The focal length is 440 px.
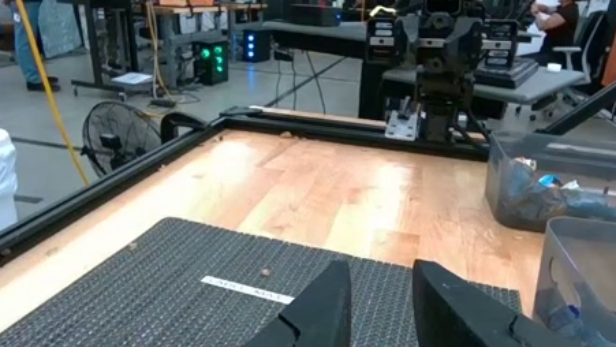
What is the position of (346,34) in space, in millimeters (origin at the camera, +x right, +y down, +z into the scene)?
(101, -360, 1165)

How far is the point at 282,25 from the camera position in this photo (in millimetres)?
1268

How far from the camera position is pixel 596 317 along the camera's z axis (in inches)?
9.67

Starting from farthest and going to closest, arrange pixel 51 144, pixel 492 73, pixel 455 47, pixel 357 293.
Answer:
pixel 51 144 → pixel 492 73 → pixel 455 47 → pixel 357 293

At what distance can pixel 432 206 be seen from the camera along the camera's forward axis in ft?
1.736

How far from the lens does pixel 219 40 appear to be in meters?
4.143

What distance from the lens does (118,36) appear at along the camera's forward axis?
3.658 metres

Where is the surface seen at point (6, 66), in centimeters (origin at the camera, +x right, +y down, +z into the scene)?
(-304.7, -108.0, 471.1)

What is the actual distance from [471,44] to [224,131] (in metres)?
0.428

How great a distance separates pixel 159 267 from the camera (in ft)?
1.288

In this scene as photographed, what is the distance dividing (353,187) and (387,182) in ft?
0.172

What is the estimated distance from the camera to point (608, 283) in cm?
33.6

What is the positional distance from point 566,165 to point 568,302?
354 millimetres

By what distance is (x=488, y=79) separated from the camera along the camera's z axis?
96.5 centimetres

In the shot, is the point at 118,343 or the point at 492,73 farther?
the point at 492,73

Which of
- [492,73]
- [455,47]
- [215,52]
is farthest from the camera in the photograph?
[215,52]

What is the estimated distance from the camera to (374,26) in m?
0.575

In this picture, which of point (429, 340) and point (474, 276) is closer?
point (429, 340)

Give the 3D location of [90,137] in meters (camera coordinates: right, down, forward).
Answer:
(-0.962, -0.159, 2.037)

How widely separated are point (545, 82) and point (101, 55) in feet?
11.707

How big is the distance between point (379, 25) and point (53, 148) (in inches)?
107.46

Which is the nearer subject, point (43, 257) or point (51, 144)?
point (43, 257)
